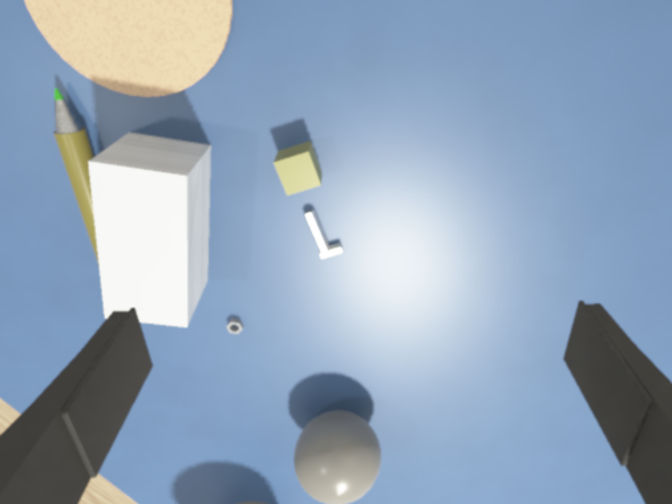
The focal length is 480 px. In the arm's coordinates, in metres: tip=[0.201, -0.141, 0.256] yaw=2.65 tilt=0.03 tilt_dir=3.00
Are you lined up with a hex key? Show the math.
Hex key: pixel (320, 236)
Going straight down, the gripper lands at: (347, 110)
Offset right in the picture ≈ -0.019 m
Offset up in the picture ≈ -0.076 m
Picture right, in the arm's axes = (cos(yaw), sin(yaw)) = (cos(2.65), sin(2.65)) = (-0.882, 0.472)
Picture up, in the arm's axes = (-sin(yaw), cos(yaw)) = (-0.472, -0.882)
Move = offset right * picture right + offset up * picture up = -0.019 * (-0.882, 0.472) + (-0.076) * (-0.472, -0.882) = (0.053, 0.058) m
New position = tip + move = (0.201, -0.141) + (0.053, 0.058) = (0.254, -0.083) m
Distance to move = sqrt(0.053^2 + 0.058^2) = 0.079 m
Lined up (within 0.02 m)? 0.079 >= 0.02, so no
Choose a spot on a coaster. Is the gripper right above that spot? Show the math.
Coaster: pixel (129, 8)
Going straight down, the gripper lands at: (347, 110)
Offset right in the picture ≈ -0.108 m
Offset up in the picture ≈ 0.051 m
Picture right, in the arm's axes = (cos(yaw), sin(yaw)) = (cos(2.65), sin(2.65)) = (-0.882, 0.472)
Picture up, in the arm's axes = (-sin(yaw), cos(yaw)) = (-0.472, -0.882)
Move = offset right * picture right + offset up * picture up = -0.108 * (-0.882, 0.472) + 0.051 * (-0.472, -0.882) = (0.071, -0.096) m
New position = tip + move = (0.201, -0.141) + (0.071, -0.096) = (0.272, -0.237) m
Distance to move = sqrt(0.071^2 + (-0.096)^2) = 0.119 m
Lined up (within 0.02 m)? 0.119 >= 0.02, so no
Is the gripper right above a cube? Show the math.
Cube: pixel (298, 168)
Going straight down, the gripper lands at: (347, 110)
Offset right in the picture ≈ -0.029 m
Offset up in the picture ≈ -0.027 m
Picture right, in the arm's axes = (cos(yaw), sin(yaw)) = (cos(2.65), sin(2.65)) = (-0.882, 0.472)
Picture up, in the arm's axes = (-sin(yaw), cos(yaw)) = (-0.472, -0.882)
Move = offset right * picture right + offset up * picture up = -0.029 * (-0.882, 0.472) + (-0.027) * (-0.472, -0.882) = (0.038, 0.010) m
New position = tip + move = (0.201, -0.141) + (0.038, 0.010) = (0.239, -0.131) m
Distance to move = sqrt(0.038^2 + 0.010^2) = 0.039 m
Lined up (within 0.02 m)? 0.039 >= 0.02, so no
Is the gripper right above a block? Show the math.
Block: pixel (152, 226)
Going straight down, the gripper lands at: (347, 110)
Offset right in the picture ≈ -0.103 m
Offset up in the picture ≈ -0.046 m
Picture right, in the arm's axes = (cos(yaw), sin(yaw)) = (cos(2.65), sin(2.65)) = (-0.882, 0.472)
Picture up, in the arm's axes = (-sin(yaw), cos(yaw)) = (-0.472, -0.882)
Move = offset right * picture right + offset up * picture up = -0.103 * (-0.882, 0.472) + (-0.046) * (-0.472, -0.882) = (0.113, -0.008) m
New position = tip + move = (0.201, -0.141) + (0.113, -0.008) = (0.314, -0.149) m
Distance to move = sqrt(0.113^2 + (-0.008)^2) = 0.113 m
Lined up (within 0.02 m)? 0.113 >= 0.02, so no
